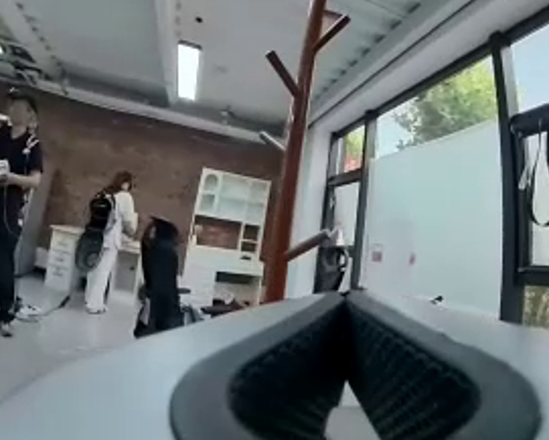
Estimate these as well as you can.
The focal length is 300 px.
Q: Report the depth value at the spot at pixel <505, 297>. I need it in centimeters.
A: Roughly 142.4 cm.
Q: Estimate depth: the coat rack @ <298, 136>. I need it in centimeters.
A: Roughly 51.8 cm.
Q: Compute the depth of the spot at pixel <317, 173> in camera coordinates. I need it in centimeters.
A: Roughly 412.3 cm.
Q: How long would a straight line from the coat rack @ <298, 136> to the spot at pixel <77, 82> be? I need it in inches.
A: Roughly 199.0 in.
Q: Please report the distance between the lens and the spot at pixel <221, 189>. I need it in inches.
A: Roughly 188.5 in.
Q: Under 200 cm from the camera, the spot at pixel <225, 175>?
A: No.
